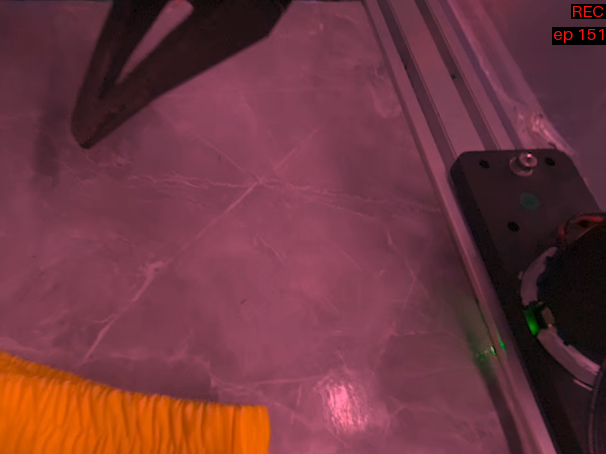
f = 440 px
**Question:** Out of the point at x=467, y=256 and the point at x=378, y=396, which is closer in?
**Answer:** the point at x=378, y=396

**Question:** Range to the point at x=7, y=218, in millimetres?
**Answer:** 201 millimeters

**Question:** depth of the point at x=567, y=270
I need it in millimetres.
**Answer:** 216 millimeters

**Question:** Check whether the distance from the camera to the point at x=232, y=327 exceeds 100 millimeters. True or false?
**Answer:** true

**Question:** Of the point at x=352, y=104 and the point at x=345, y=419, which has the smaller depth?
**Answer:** the point at x=345, y=419

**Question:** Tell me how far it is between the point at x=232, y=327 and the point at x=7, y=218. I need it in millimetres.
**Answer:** 127 millimeters

